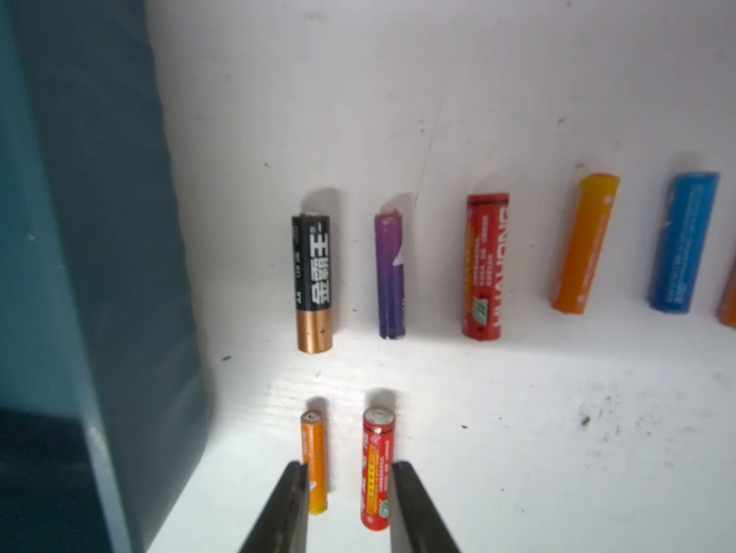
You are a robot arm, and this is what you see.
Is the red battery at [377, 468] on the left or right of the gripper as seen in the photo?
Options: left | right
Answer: right
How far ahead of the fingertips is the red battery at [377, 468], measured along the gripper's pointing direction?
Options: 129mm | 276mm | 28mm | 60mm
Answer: 28mm
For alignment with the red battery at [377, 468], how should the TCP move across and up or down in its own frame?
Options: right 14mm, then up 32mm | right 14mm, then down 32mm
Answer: right 14mm, then down 32mm
